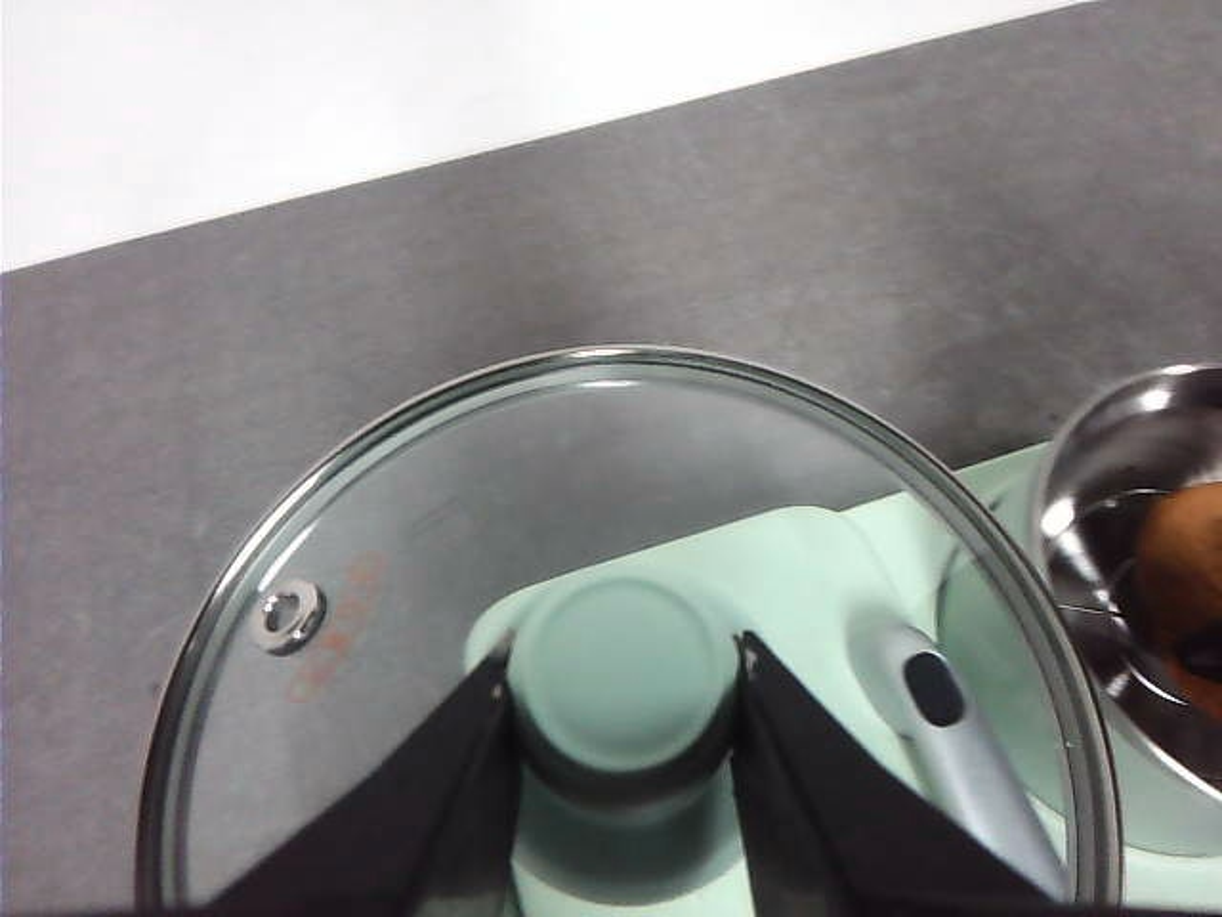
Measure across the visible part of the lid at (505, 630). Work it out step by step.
True size ≈ 15.6 cm
Opposite edges: (193, 630), (1060, 630)
Size in the image = 1060 - 193 = 867 px
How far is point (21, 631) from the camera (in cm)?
40.6
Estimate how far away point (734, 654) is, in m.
0.111
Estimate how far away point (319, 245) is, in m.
0.513
